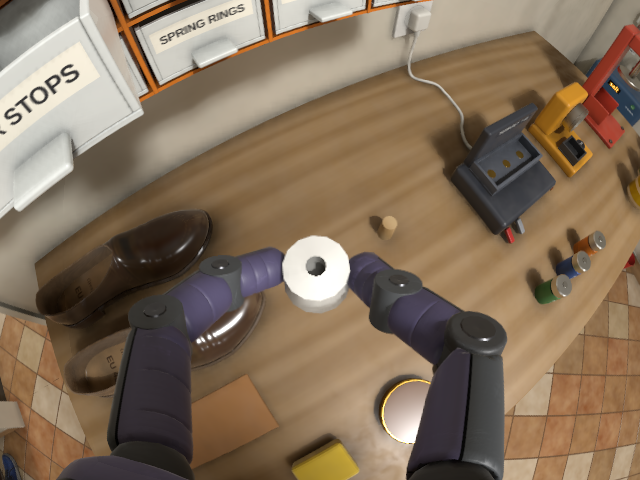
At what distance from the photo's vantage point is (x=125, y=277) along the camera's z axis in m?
0.383

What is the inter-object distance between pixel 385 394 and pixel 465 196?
315 mm

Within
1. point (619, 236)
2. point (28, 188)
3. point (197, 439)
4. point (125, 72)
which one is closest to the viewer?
point (28, 188)

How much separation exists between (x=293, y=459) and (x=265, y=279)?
34.5 centimetres

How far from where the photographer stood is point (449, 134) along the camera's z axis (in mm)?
532

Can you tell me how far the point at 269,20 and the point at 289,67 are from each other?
25.8cm

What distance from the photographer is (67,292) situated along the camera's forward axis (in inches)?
15.41

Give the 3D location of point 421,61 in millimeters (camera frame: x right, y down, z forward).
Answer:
(217, -382, 608)

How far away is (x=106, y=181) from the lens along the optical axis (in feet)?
1.409

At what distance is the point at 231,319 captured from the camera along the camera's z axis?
14.90 inches

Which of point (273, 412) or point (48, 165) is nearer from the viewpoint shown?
point (48, 165)

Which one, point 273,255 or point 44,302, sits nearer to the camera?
point 273,255

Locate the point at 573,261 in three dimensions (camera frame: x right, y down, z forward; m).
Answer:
(0.384, 0.033, 0.393)

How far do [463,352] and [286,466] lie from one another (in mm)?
379

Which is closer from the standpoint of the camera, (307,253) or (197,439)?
(307,253)

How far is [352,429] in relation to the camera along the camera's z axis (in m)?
0.363

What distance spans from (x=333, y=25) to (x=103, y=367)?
59.9cm

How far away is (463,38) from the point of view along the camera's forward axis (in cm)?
61.2

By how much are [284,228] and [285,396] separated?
229 millimetres

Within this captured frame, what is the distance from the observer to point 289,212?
18.59 inches

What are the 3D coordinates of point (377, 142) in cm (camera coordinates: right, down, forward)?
(9.5, -16.1, 52.1)

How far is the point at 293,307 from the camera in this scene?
1.384 ft

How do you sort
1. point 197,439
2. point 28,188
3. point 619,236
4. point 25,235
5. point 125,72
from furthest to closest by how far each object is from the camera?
point 619,236, point 25,235, point 197,439, point 125,72, point 28,188
